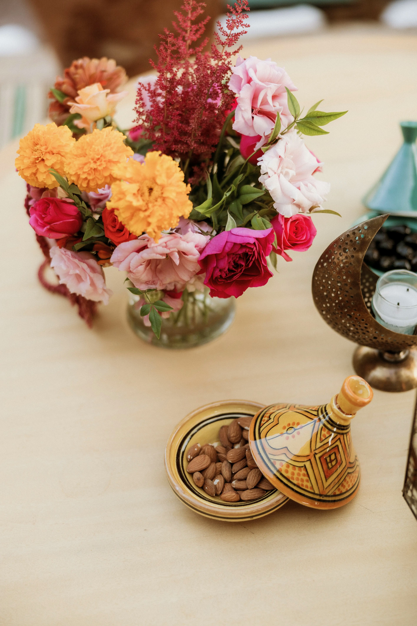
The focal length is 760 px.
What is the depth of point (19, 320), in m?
0.946
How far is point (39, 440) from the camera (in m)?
0.811
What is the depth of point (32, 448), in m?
0.805
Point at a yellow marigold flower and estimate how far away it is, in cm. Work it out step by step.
Pixel: (150, 195)
Edges: (134, 233), (167, 156)
Apparent size = √((167 - 134)² + (233 - 156)²) = 84 px
Real size ≈ 7.2 cm
Distance from the camera = focal length · real size / apparent size = 760 · 7.2 / 84 = 65.1 cm
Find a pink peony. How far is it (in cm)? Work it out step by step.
Pixel: (162, 258)
Edges: (119, 269), (206, 243)
Apparent size = √((206 - 119)² + (269 - 243)²) = 91 px
Real size ≈ 8.6 cm
Distance from the camera = focal length · real size / apparent size = 760 · 8.6 / 91 = 71.8 cm
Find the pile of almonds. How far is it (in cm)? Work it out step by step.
Pixel: (228, 465)
Edges: (214, 442), (249, 501)
Apparent size = √((249 - 214)² + (501 - 442)²) = 69 px
Real size ≈ 6.6 cm
Distance from the camera = focal length · real size / apparent size = 760 · 6.6 / 69 = 72.7 cm
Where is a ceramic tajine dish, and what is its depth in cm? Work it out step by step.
Pixel: (204, 435)
Edges: (194, 411), (232, 520)
Apparent size = √((232 - 194)² + (520 - 411)²) = 115 px
Real size ≈ 11.2 cm
Distance from the camera = focal length · real size / apparent size = 760 · 11.2 / 115 = 74.0 cm
